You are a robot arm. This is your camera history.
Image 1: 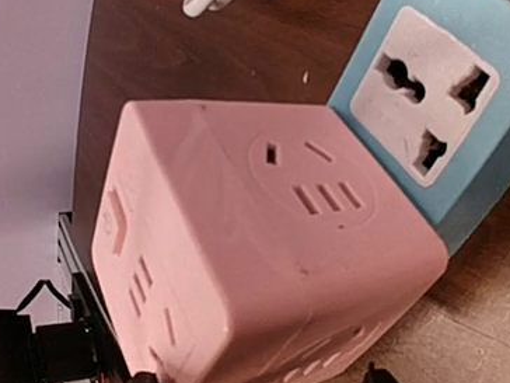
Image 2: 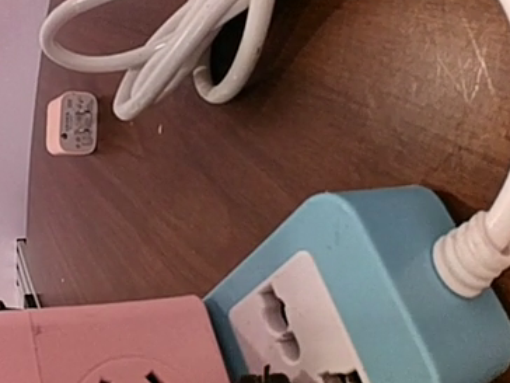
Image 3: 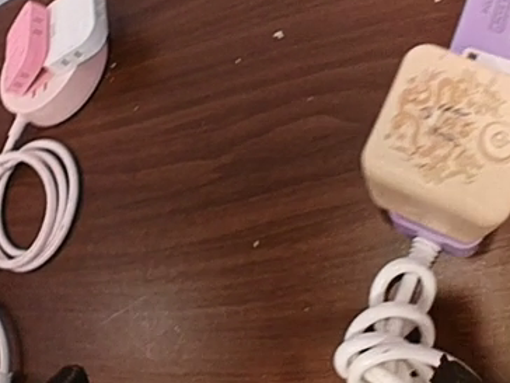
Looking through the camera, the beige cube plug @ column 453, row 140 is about 15.2 cm away.
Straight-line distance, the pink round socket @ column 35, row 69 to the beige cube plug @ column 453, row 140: 29.2 cm.
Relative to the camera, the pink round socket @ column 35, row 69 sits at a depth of 31.7 cm.
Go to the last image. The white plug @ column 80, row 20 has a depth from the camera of 31.2 cm.
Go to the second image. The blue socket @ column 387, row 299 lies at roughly 7.6 cm from the camera.
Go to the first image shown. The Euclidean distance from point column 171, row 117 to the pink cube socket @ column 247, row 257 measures 3.8 cm.
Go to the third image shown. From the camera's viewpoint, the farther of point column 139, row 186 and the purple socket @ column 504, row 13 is point column 139, row 186.
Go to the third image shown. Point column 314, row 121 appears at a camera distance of 27.5 cm.
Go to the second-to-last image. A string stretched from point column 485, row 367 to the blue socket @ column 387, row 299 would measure 2.3 cm.
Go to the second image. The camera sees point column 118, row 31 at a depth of 28.1 cm.
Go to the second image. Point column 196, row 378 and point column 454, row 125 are 8.2 cm apart.
